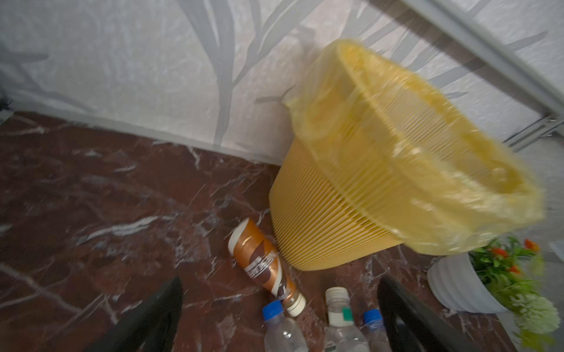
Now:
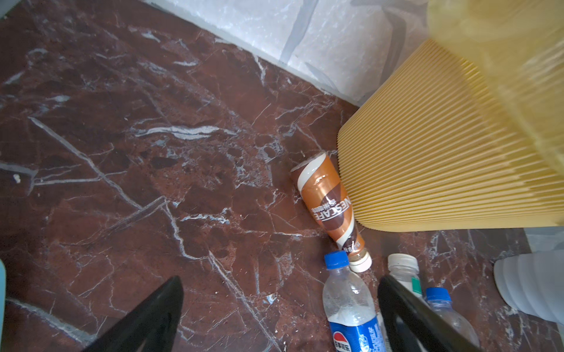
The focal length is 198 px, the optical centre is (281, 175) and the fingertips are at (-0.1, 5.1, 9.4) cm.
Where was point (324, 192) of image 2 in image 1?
[251, 252]
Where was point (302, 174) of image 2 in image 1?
[230, 240]
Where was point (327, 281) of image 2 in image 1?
[266, 333]
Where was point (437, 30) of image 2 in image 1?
[294, 128]
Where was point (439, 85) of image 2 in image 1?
[307, 164]
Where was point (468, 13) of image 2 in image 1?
[306, 118]
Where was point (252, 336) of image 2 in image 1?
out of view
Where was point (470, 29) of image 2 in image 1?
[305, 131]
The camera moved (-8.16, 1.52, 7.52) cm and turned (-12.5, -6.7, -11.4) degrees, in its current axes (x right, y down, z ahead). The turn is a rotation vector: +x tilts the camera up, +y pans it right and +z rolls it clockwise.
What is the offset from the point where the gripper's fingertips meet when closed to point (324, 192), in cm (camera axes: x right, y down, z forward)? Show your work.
In image 1: (251, 252)
Lens distortion: small
Corrected for the turn = (251, 252) rotated by (12.5, 6.7, 11.4) degrees = (266, 200)
Parallax in x = 266 - 324 = -58 px
Pixels from centre = 266 - 281 = -15 px
Depth = (focal length * move right - pixels from centre * move ahead) / parallax = (198 * (-8.16) - (-15) * 7.52) / (-58) = (-1615.68 - (-112.8)) / (-58) = -1502.88 / (-58) = 25.9 cm
Right of the camera: about 5.8 cm
Down from the camera: about 2.1 cm
Offset = (right, down, depth) - fingertips = (5.8, 2.1, 25.9) - (-0.1, 5.1, 9.4) = (5.9, -3.0, 16.5) cm
If I closed now, would that point be between the fingertips? no
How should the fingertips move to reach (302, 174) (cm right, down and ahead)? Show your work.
In image 1: (230, 240)
Lens distortion: small
Corrected for the turn = (230, 240) rotated by (12.5, 6.7, 11.4) degrees = (249, 186)
Parallax in x = 249 - 302 = -53 px
Pixels from centre = 249 - 281 = -32 px
Depth = (focal length * move right - pixels from centre * move ahead) / parallax = (198 * (-8.16) - (-32) * 7.52) / (-53) = (-1615.68 - (-240.64)) / (-53) = -1375.04 / (-53) = 25.9 cm
Right of the camera = (x - centre x) * depth / focal length = (302 - 281) * 25.9 / 198 = 2.7 cm
Down from the camera = (y - centre y) * depth / focal length = (174 - 175) * 25.9 / 198 = -0.1 cm
Offset = (right, down, depth) - fingertips = (2.7, -0.1, 25.9) - (-0.1, 5.1, 9.4) = (2.8, -5.2, 16.5) cm
If I closed now, would that point be between the fingertips? no
